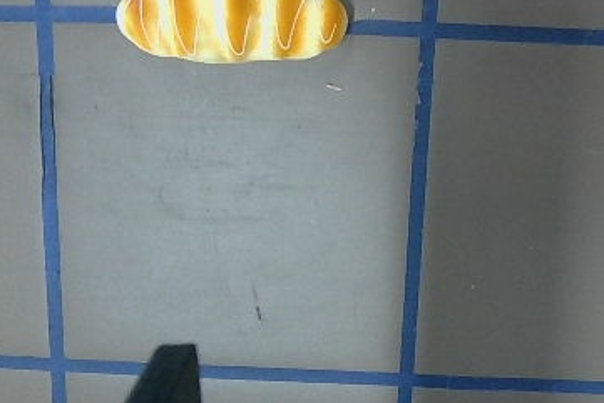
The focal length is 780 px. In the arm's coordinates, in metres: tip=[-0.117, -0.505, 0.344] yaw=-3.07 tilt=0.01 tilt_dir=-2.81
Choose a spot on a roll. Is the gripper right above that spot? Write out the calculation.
Roll: pixel (230, 10)
Where the gripper would land: (401, 117)
Gap right in the picture ≈ -0.100 m
Gap up in the picture ≈ 0.068 m
Picture right, in the arm's axes = (cos(yaw), sin(yaw)) = (cos(-3.07), sin(-3.07)) = (-0.997, -0.072)
Picture up, in the arm's axes = (-sin(yaw), cos(yaw)) = (0.072, -0.997)
Move = gap right * picture right + gap up * picture up = -0.100 * (-0.997, -0.072) + 0.068 * (0.072, -0.997) = (0.105, -0.061) m
Goal = tip + move = (-0.117, -0.505) + (0.105, -0.061) = (-0.012, -0.566) m
Length of the move = sqrt(0.105^2 + (-0.061)^2) = 0.121 m
Lined up (within 0.02 m)? 0.121 >= 0.02, so no
